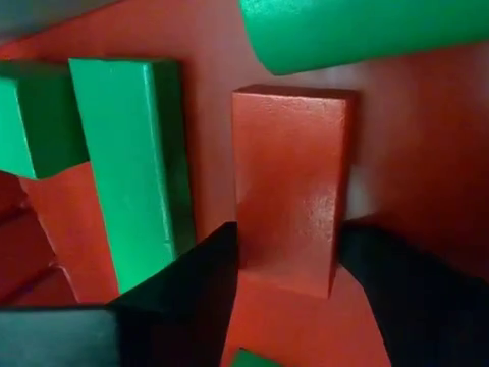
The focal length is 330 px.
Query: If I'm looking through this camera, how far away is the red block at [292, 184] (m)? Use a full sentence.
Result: Measured from the camera, the red block at [292, 184] is 0.090 metres away.
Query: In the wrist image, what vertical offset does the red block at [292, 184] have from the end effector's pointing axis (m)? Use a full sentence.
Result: To line the gripper up with the red block at [292, 184] in its own frame, it must move 0.024 metres up.
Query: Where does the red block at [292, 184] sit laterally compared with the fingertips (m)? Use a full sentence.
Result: The left/right displacement of the red block at [292, 184] relative to the tool tip is 0.006 metres left.
